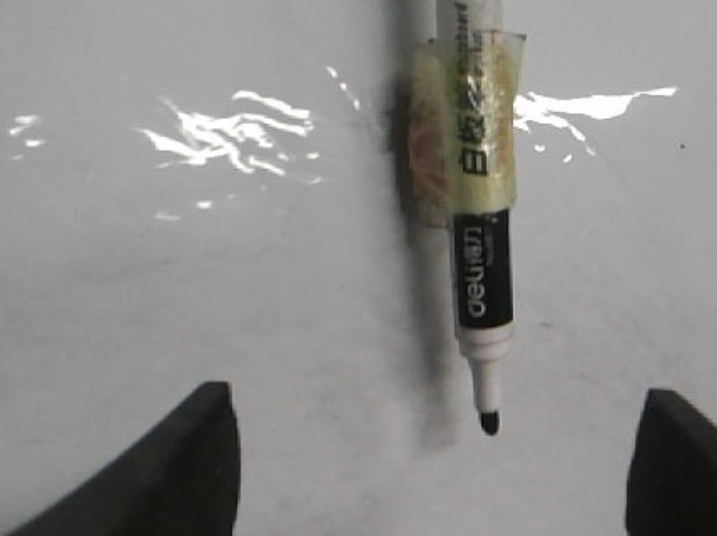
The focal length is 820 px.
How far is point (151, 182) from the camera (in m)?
0.184
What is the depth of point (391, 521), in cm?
22.9
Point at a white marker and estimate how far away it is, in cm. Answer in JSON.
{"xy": [480, 164], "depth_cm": 18.4}
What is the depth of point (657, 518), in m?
0.104
